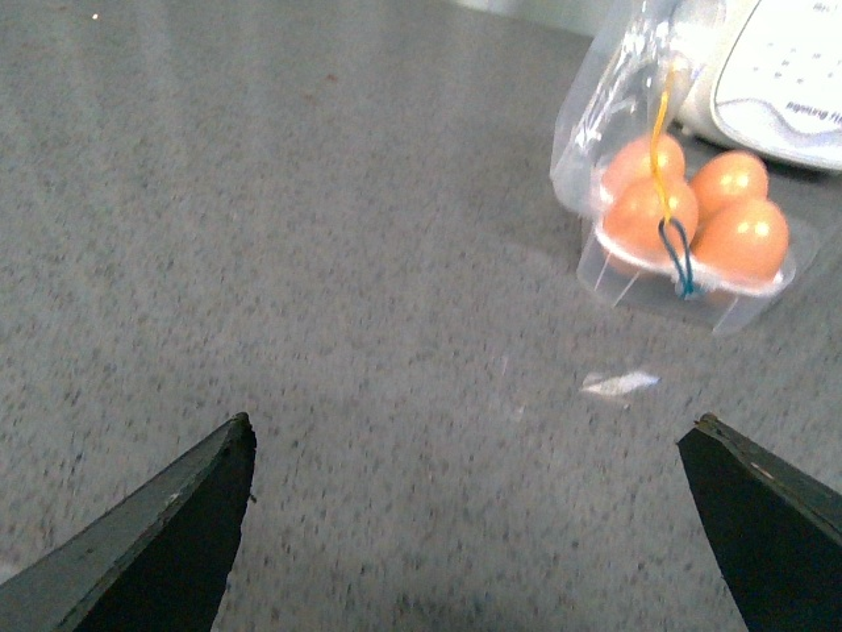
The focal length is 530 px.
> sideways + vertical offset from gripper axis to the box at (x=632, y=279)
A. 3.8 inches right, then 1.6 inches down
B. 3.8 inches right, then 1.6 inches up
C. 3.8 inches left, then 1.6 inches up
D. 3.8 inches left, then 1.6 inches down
A.
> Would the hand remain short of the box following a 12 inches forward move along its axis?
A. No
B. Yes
A.
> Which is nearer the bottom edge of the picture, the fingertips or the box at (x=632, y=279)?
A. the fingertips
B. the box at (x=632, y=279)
A.
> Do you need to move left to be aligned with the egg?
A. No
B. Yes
A.
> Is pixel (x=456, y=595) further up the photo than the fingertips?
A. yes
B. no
B.
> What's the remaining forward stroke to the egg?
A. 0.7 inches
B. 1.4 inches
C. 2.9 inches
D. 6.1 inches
D.
